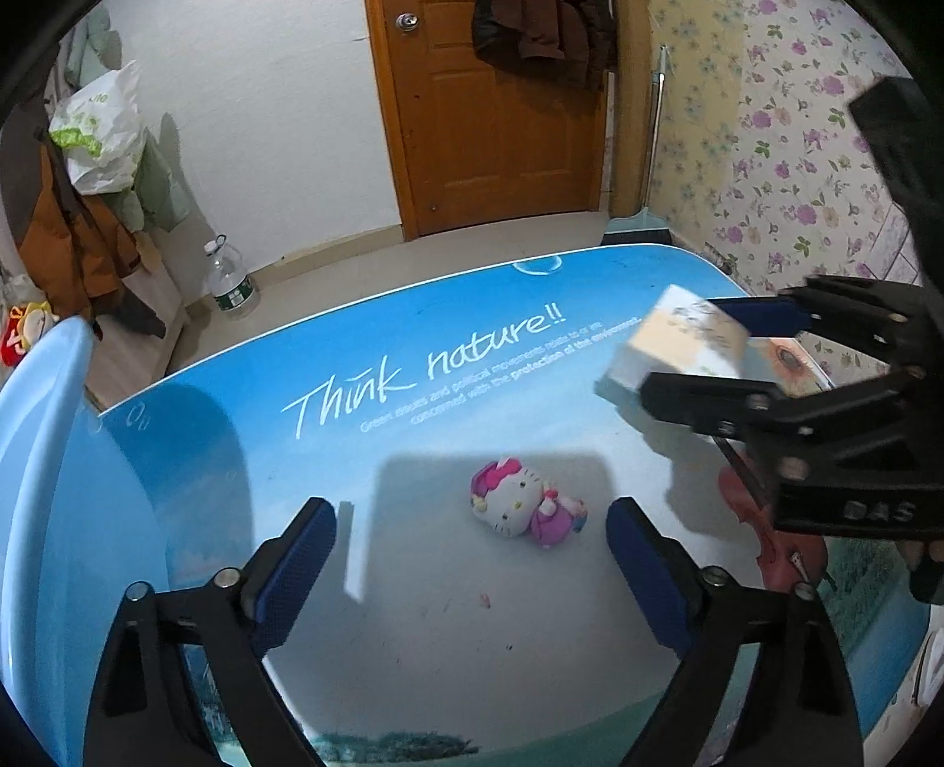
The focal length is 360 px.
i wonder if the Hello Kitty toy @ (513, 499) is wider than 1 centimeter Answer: Yes.
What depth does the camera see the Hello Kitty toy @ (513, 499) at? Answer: 4.3 inches.
